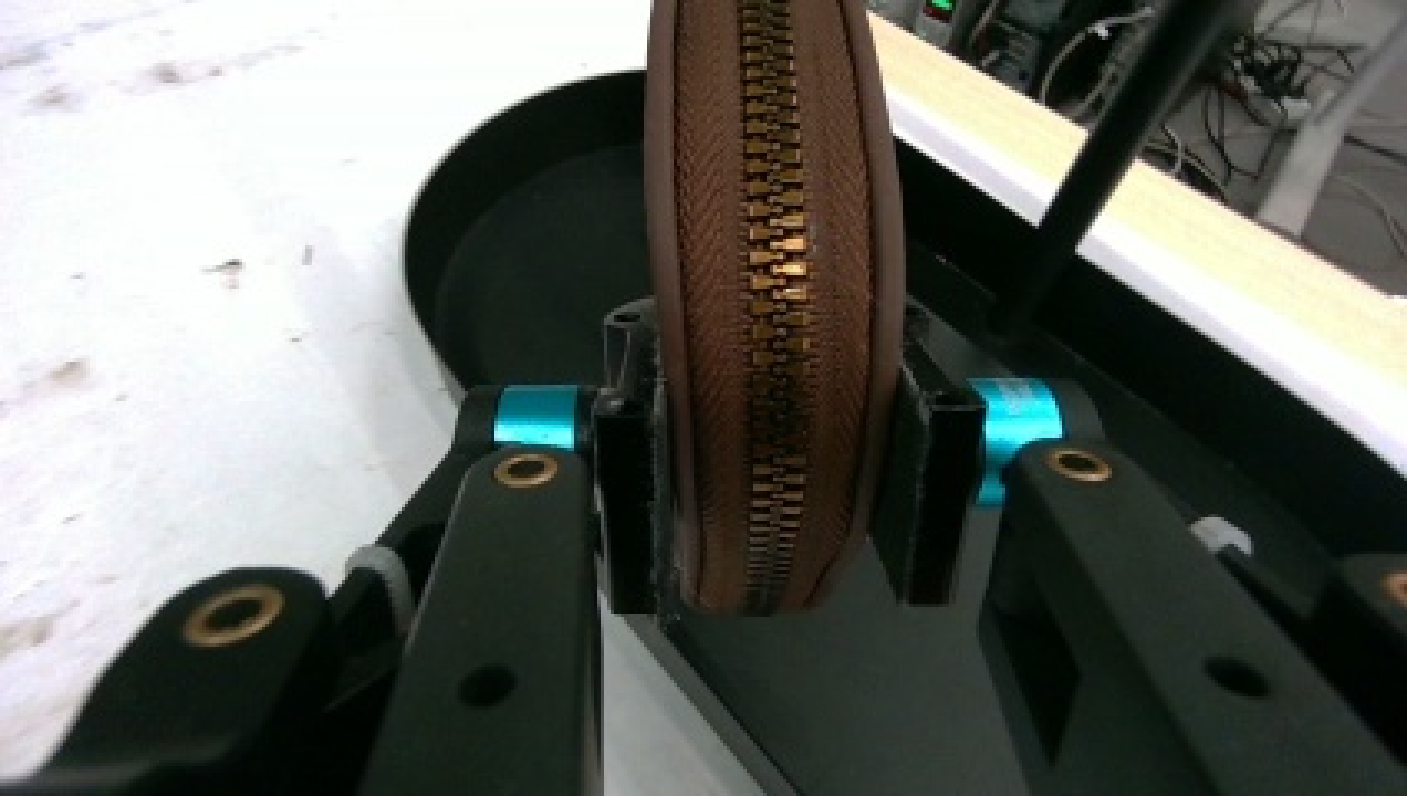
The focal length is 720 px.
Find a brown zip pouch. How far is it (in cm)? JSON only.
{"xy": [774, 217], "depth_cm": 8.7}
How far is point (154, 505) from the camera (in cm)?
17.7
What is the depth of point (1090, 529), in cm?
6.7
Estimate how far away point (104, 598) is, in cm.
16.3
